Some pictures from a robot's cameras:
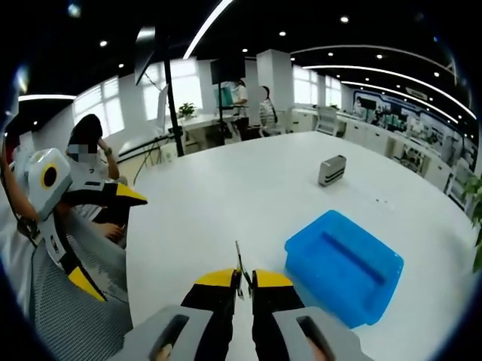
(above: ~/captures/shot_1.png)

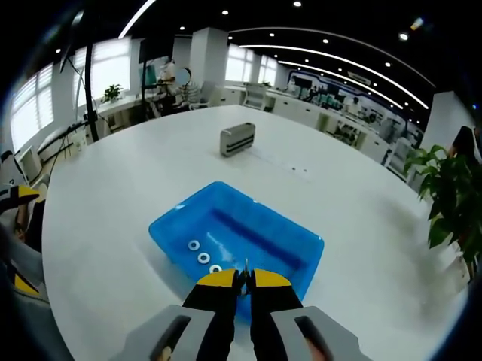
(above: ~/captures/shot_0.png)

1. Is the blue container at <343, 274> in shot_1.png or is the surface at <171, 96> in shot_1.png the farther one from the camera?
the surface at <171, 96> in shot_1.png
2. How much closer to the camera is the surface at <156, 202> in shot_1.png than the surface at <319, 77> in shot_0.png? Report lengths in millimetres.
3940 millimetres
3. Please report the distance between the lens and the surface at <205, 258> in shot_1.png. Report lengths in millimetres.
~237 millimetres
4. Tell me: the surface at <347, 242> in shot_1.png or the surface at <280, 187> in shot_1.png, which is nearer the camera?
the surface at <347, 242> in shot_1.png
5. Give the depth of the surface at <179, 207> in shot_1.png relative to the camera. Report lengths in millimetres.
~358 millimetres
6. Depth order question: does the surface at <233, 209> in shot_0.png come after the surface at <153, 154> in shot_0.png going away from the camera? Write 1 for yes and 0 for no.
0
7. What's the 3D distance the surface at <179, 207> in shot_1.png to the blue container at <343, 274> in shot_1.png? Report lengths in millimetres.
~361 millimetres
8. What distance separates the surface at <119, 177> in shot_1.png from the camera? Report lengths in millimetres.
~822 millimetres
